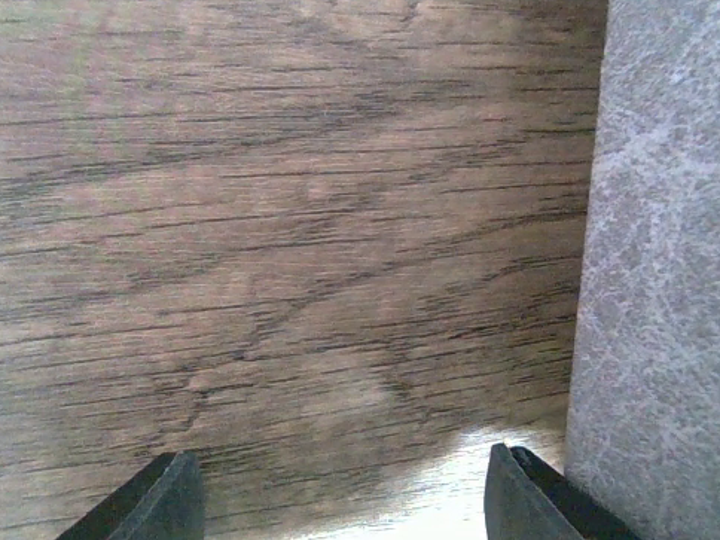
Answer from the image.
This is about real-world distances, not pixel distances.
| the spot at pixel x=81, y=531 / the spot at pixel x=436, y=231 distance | 68 mm |
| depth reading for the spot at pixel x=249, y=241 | 94 mm |
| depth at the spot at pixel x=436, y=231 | 101 mm |
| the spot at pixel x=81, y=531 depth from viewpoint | 64 mm |
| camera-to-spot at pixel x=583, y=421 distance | 88 mm |
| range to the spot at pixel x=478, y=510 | 109 mm |
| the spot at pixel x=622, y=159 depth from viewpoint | 79 mm |
